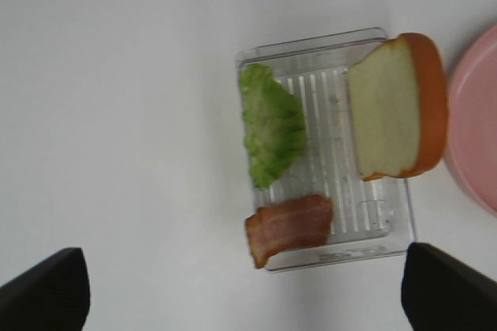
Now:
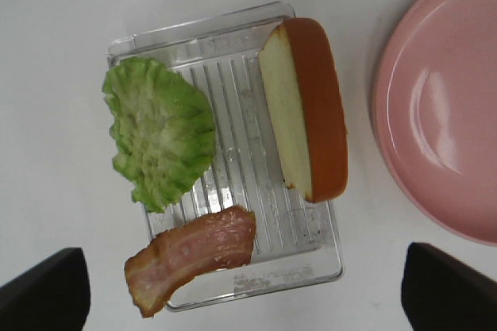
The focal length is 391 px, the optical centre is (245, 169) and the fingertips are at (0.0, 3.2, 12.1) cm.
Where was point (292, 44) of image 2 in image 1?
[412, 48]
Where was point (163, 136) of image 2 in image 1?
[264, 131]
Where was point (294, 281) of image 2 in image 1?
[371, 254]
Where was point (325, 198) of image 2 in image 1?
[421, 171]
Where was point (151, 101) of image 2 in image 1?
[259, 101]
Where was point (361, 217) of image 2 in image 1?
[424, 211]
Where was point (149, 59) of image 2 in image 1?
[265, 66]
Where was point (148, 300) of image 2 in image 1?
[259, 255]
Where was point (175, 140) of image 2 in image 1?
[272, 135]
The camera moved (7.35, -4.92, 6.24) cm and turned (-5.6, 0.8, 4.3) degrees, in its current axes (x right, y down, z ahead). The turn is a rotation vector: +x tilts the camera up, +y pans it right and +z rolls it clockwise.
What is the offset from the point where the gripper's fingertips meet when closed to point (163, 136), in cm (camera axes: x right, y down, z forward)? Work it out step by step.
Same point in image 1: (264, 131)
Lens distortion: small
Corrected for the turn = (264, 131) rotated by (5.6, -0.8, -4.3) degrees = (254, 91)
Shift in x = 254 - 163 = 91 px
Pixels from centre = 254 - 245 = 9 px
Depth = (focal length * move right - pixels from centre * move ahead) / shift = (391 * 7.35 - 9 * 6.24) / 91 = (2873.85 - 56.16) / 91 = 2817.69 / 91 = 31.0 cm
Right of the camera = (x - centre x) * depth / focal length = (163 - 245) * 31.0 / 391 = -6.5 cm
Down from the camera = (y - centre y) * depth / focal length = (136 - 169) * 31.0 / 391 = -2.6 cm
Offset = (right, down, depth) - fingertips = (-6.5, -2.6, 31.0) - (0.0, 3.2, 12.1) = (-6.5, -5.8, 18.9) cm
Would the fingertips close on that exact spot? no
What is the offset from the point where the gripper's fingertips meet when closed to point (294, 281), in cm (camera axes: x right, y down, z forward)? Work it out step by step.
Same point in image 1: (371, 254)
Lens distortion: small
Corrected for the turn = (371, 254) rotated by (5.6, -0.8, -4.3) degrees = (368, 205)
Shift in y = 205 - 281 = -76 px
Pixels from centre = 205 - 169 = 36 px
Depth = (focal length * move down - pixels from centre * move ahead) / shift = (391 * (-4.92) - 36 * 6.24) / (-76) = (-1923.72 - 224.64) / (-76) = -2148.36 / (-76) = 28.3 cm
Right of the camera = (x - centre x) * depth / focal length = (294 - 245) * 28.3 / 391 = 3.5 cm
Down from the camera = (y - centre y) * depth / focal length = (281 - 169) * 28.3 / 391 = 8.1 cm
Offset = (right, down, depth) - fingertips = (3.5, 8.1, 28.3) - (0.0, 3.2, 12.1) = (3.5, 4.9, 16.2) cm
Would the fingertips close on that exact spot? no
